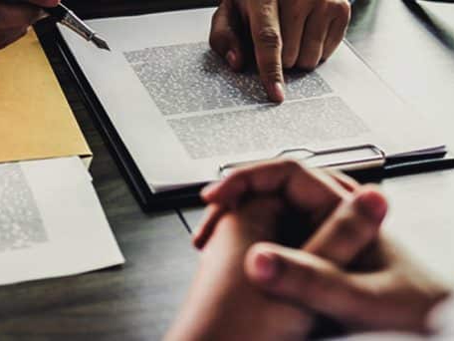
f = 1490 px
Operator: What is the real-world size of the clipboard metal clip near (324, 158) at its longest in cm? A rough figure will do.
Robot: 10
